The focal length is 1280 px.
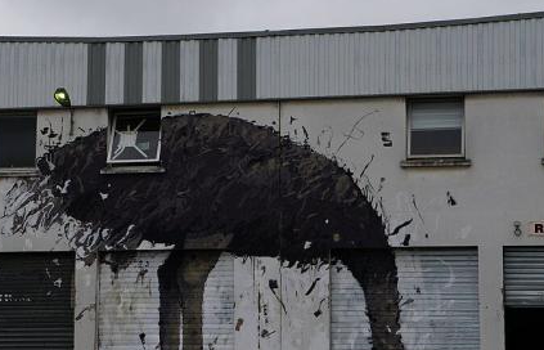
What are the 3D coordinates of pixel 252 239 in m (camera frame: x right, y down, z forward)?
(-0.35, 1.18, 23.28)

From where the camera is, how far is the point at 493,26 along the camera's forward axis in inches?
899

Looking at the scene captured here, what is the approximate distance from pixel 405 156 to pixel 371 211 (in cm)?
117

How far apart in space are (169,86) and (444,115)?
16.9 feet

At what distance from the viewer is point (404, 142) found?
75.6 feet

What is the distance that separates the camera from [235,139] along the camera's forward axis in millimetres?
23685

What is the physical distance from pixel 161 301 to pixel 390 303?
4.20 m

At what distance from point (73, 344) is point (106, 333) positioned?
638 millimetres

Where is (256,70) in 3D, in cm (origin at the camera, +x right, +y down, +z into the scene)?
(-29, -194, 2368)

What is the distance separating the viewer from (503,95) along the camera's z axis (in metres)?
22.8

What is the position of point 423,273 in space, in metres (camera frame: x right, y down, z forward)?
(2.69, 1.74, 22.84)

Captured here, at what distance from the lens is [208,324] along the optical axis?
23.3 m

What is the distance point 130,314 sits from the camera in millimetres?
23632

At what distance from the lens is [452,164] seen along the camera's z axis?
22.7m

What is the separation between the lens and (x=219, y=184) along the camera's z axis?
23589mm

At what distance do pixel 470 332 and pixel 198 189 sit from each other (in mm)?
5517

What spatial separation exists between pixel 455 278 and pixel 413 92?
340 cm

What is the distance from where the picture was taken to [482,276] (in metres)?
22.4
